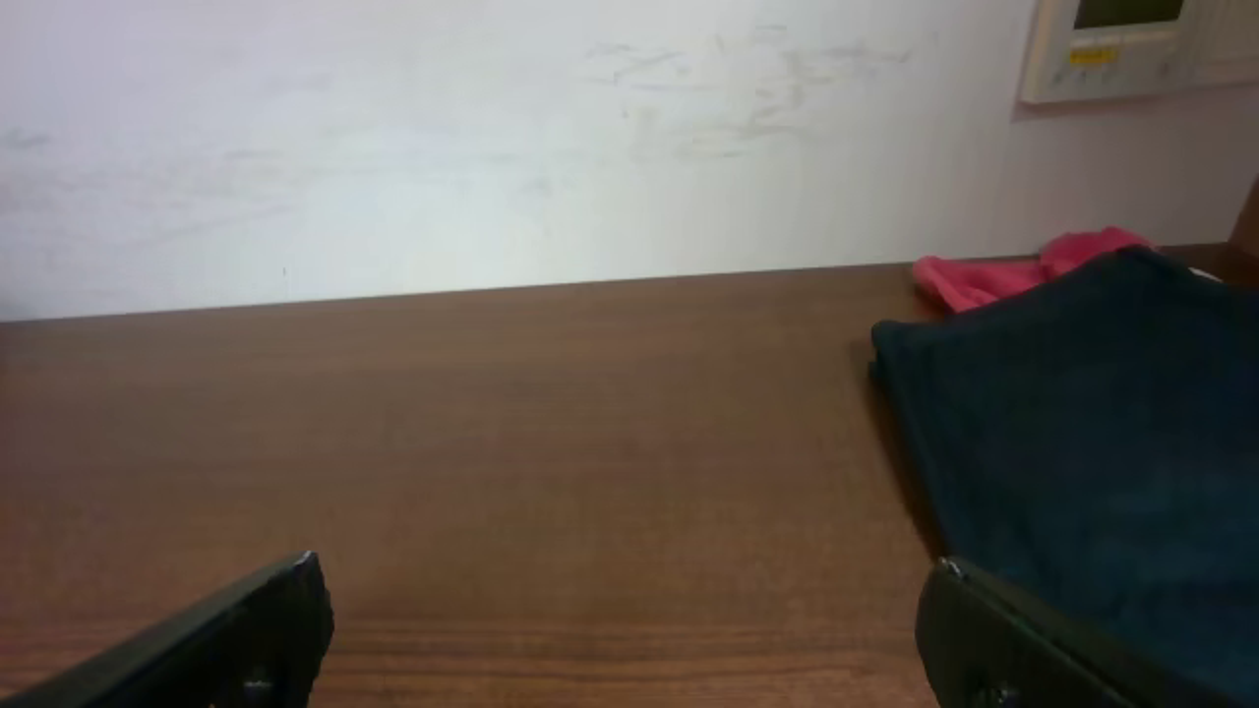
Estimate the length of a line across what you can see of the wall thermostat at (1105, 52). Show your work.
Real size ≈ 14.7 cm
Edges: (1029, 52), (1208, 52)
Size in the image = 1208 - 1029 = 179 px
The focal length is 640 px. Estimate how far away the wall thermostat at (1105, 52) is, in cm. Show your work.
Depth = focal length · real size / size in the image = 640 · 14.7 / 179 = 52.6 cm
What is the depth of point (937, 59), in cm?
53.5
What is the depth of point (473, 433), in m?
0.426
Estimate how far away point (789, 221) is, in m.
0.604
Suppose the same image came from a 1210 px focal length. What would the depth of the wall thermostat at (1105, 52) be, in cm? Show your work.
Depth = focal length · real size / size in the image = 1210 · 14.7 / 179 = 99.4 cm
